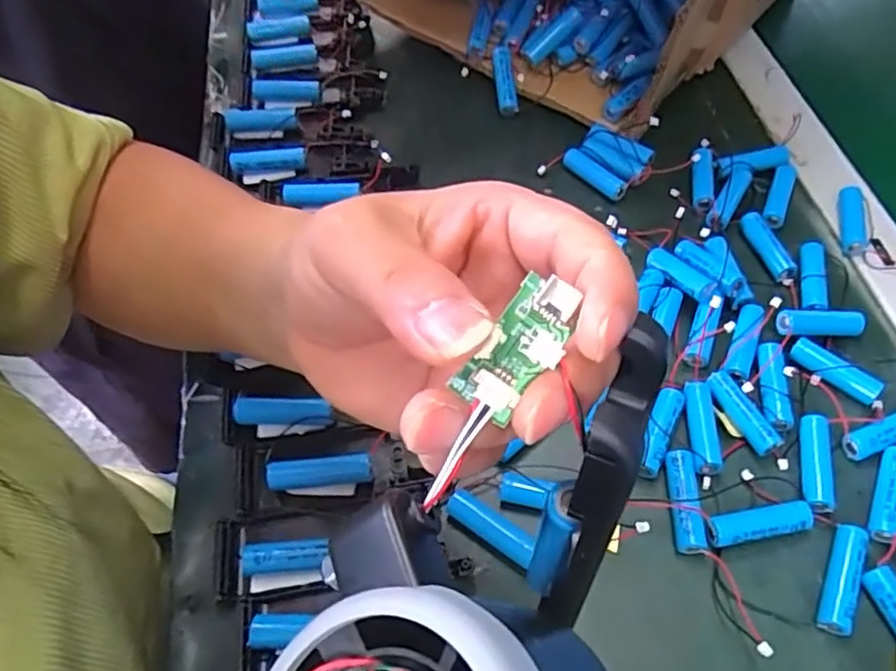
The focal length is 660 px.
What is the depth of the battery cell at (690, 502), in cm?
32.2
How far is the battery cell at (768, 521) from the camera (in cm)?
31.5
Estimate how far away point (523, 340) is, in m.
0.134
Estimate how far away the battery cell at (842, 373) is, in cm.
36.4
